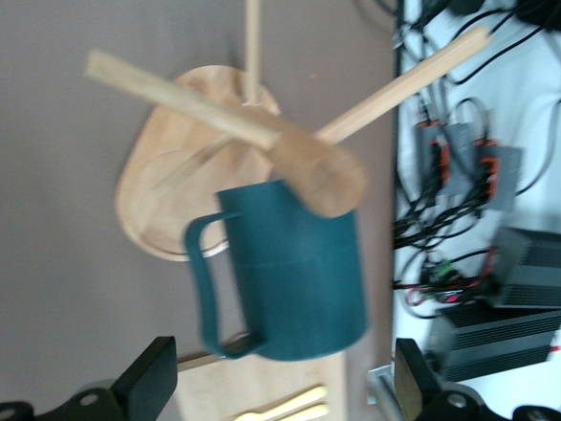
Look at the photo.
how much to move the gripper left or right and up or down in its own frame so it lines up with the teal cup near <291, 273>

right: 0.1 inches, then up: 1.3 inches

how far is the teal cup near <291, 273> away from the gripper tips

roughly 1.6 inches

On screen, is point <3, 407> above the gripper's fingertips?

no

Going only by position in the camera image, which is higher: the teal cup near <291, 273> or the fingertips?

the teal cup near <291, 273>

